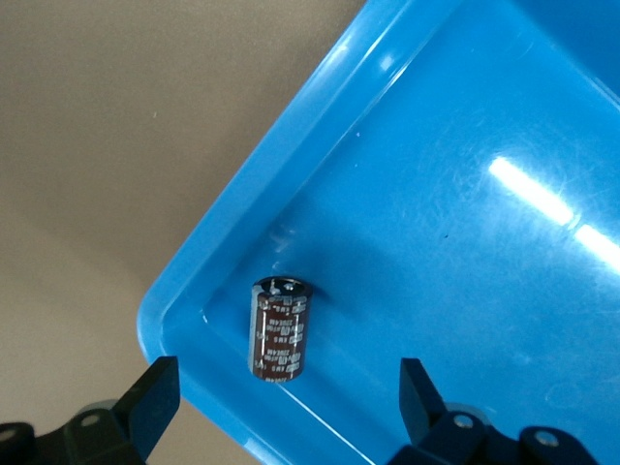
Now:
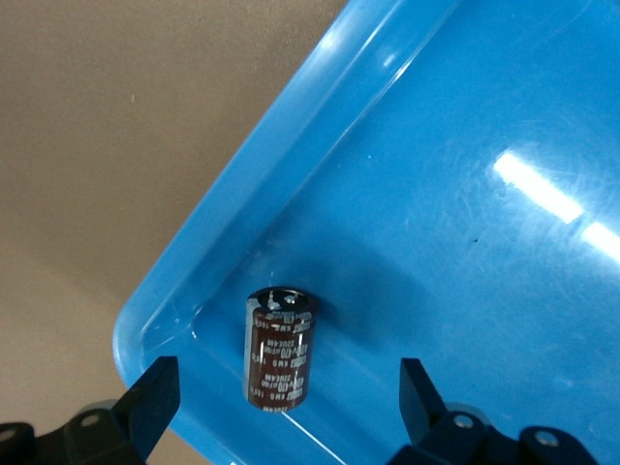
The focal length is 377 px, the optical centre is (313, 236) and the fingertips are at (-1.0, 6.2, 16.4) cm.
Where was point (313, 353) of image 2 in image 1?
[308, 331]
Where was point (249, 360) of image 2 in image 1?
[254, 337]
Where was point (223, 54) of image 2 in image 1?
[232, 78]
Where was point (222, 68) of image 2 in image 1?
[231, 90]
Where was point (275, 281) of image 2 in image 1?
[276, 272]
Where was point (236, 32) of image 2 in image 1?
[244, 60]
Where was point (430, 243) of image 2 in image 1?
[409, 238]
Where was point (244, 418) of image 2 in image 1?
[249, 389]
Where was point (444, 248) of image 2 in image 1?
[420, 242]
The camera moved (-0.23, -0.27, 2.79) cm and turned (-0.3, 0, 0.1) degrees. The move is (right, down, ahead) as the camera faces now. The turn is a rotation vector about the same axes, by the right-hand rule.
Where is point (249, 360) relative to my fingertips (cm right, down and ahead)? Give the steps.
In image 1: (254, 337)
Lens distortion: small
With the camera's turn undone = (254, 337) rotated by (0.3, 0, -0.1) degrees = (254, 335)
Parallax in y = 335 - 360 = -25 px
Pixels from centre = 335 - 236 = 99 px
Depth = (focal length · move down - pixels from centre · move ahead) / parallax = (377 · (-0.27) - 99 · 2.79) / (-25) = (-101.79 - 276.21) / (-25) = -378 / (-25) = 15.1 cm
Right of the camera = (x - centre x) · depth / focal length = (249 - 313) · 15.1 / 377 = -2.6 cm
Down from the camera = (y - centre y) · depth / focal length = (360 - 236) · 15.1 / 377 = 5.0 cm
Offset = (right, down, depth) - fingertips = (-2.6, 5.0, 15.1) - (-1.0, 6.2, 16.4) = (-1.6, -1.2, -1.3) cm
If I closed now, would that point be between the fingertips? maybe
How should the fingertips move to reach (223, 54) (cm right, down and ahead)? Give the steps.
In image 1: (232, 78)
Lens distortion: small
With the camera's turn undone = (232, 78) rotated by (0.3, 0, -0.1) degrees = (232, 76)
Parallax in y = 76 - 54 = 22 px
Pixels from centre = 76 - 236 = -160 px
Depth = (focal length · move down - pixels from centre · move ahead) / parallax = (377 · (-0.27) - (-160) · 2.79) / 22 = (-101.79 - (-446.4)) / 22 = 344.61 / 22 = 15.7 cm
Right of the camera = (x - centre x) · depth / focal length = (223 - 313) · 15.7 / 377 = -3.7 cm
Down from the camera = (y - centre y) · depth / focal length = (54 - 236) · 15.7 / 377 = -7.6 cm
Offset = (right, down, depth) - fingertips = (-3.7, -7.6, 15.7) - (-1.0, 6.2, 16.4) = (-2.7, -13.8, -0.7) cm
If I closed now, would that point be between the fingertips? no
